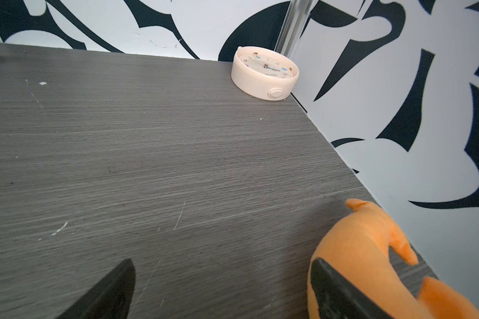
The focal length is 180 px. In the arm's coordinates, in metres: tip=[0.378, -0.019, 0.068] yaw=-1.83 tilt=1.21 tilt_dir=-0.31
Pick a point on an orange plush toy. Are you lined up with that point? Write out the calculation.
Orange plush toy: pixel (363, 240)
Going straight down, the gripper lands at: (216, 285)
Error right in the image ≈ 0.094 m
Error up in the image ≈ 0.018 m
Image right, in the arm's axes = (cos(yaw), sin(yaw)) = (cos(-1.83), sin(-1.83)) = (-0.256, -0.967)
Image up, in the arm's axes = (-sin(yaw), cos(yaw)) = (0.967, -0.256)
Move = error right × image right + error up × image up = 0.094 × (-0.256, -0.967) + 0.018 × (0.967, -0.256) = (-0.007, -0.096) m
Target = tip + move = (0.378, -0.019) + (-0.007, -0.096) = (0.371, -0.115) m
Length of the move = √((-0.007)² + (-0.096)²) = 0.096 m
Lined up (within 0.02 m)? 0.096 ≥ 0.02, so no
